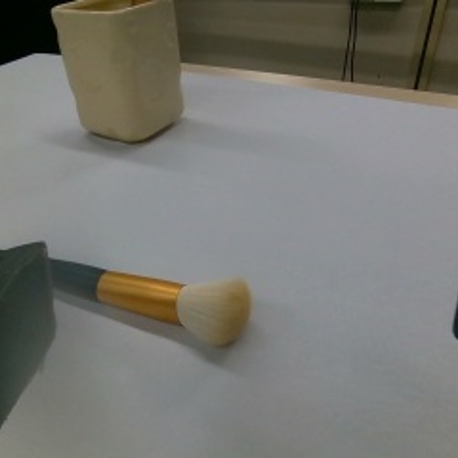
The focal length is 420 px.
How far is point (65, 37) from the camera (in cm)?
33.1
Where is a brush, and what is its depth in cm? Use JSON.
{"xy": [208, 308], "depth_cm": 17.7}
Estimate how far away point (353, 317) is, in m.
0.198
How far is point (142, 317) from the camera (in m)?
0.206
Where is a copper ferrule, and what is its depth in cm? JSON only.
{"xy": [144, 294], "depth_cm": 19.7}
